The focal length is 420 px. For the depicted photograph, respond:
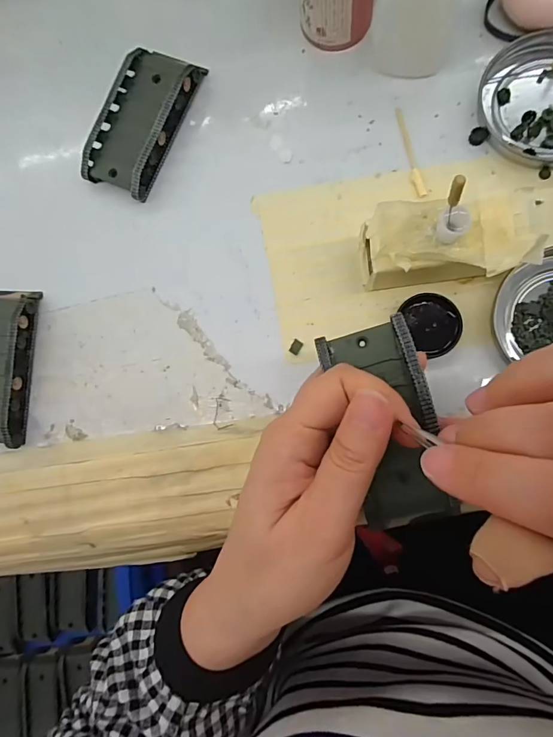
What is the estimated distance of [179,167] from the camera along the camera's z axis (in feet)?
0.885

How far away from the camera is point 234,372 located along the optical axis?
25.1 centimetres

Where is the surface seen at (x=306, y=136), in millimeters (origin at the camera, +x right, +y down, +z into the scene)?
(19, -146, 262)

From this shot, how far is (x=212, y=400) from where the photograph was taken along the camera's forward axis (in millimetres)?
251

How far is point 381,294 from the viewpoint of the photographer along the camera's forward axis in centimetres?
24.5

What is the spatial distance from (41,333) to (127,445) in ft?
0.309

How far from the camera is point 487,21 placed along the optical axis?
25.4 centimetres

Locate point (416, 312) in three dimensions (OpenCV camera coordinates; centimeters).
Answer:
(8.0, -3.2, 23.9)

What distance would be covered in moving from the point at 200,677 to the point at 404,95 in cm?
34.1

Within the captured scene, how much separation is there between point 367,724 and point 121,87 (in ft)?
1.274

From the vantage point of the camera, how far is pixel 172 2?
28.7 centimetres

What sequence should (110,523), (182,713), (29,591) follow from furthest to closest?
1. (29,591)
2. (110,523)
3. (182,713)

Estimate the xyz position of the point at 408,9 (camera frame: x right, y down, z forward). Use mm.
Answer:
(68, -186, 216)

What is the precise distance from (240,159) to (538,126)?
0.177 metres

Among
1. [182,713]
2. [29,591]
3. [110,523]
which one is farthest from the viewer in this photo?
[29,591]

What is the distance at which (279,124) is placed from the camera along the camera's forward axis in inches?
10.44

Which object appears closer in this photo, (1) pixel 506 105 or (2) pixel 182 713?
(2) pixel 182 713

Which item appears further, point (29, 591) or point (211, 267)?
point (29, 591)

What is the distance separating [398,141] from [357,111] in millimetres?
33

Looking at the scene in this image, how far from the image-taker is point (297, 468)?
172 millimetres

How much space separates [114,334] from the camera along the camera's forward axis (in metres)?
0.262

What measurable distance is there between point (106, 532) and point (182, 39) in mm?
324
